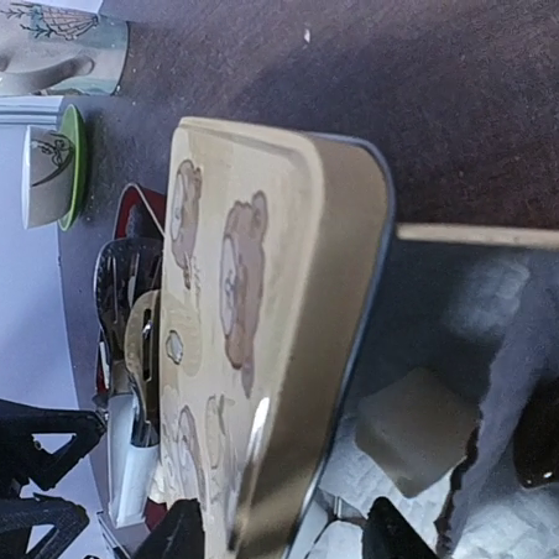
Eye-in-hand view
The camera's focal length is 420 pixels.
Operator: Slicing the image top to bottom at a point between the white cube at (x=411, y=427) and the lid at (x=233, y=285), would the white cube at (x=411, y=427) be in the left or right half?
Robot: right
Operator: Starting at the middle of the photo, does the path to the white cube at (x=411, y=427) head towards or away from the left border?
Robot: away from
Operator: Trimming the picture strip by strip from its top, does the white cube at (x=411, y=427) survive longer than the lid at (x=233, y=285)?
Robot: yes
